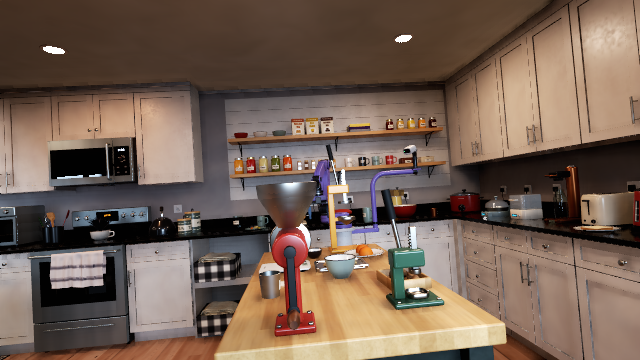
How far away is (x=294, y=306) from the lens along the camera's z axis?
28.68 inches

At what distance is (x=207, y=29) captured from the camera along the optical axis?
2.333 meters

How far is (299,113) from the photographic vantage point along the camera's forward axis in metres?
3.734

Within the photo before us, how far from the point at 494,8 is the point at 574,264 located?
1739 millimetres

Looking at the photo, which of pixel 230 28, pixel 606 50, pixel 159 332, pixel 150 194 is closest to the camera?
pixel 606 50

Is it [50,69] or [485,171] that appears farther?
[485,171]

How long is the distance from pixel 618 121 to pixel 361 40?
69.09 inches

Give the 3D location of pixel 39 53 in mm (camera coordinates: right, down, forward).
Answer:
(-2120, -956, 2517)

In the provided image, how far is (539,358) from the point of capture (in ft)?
7.427

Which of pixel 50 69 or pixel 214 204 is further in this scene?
pixel 214 204

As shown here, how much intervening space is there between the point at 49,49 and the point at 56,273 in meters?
1.784

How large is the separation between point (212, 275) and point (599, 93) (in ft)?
10.212

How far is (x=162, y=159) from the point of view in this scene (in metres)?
3.295

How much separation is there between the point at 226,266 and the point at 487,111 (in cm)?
278.5

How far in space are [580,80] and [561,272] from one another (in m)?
1.197

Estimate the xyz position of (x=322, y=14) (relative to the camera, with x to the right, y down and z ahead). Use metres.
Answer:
(0.017, -1.113, 2.239)

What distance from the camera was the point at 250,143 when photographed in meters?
3.615

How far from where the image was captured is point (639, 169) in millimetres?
2084

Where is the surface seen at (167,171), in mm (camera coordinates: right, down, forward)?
(-1509, -84, 3294)

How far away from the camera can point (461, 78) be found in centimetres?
350.7

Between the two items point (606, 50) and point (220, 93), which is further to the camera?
point (220, 93)

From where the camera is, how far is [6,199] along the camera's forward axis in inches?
136.13

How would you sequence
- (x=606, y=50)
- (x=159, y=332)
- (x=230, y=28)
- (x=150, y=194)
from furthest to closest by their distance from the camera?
(x=150, y=194)
(x=159, y=332)
(x=230, y=28)
(x=606, y=50)
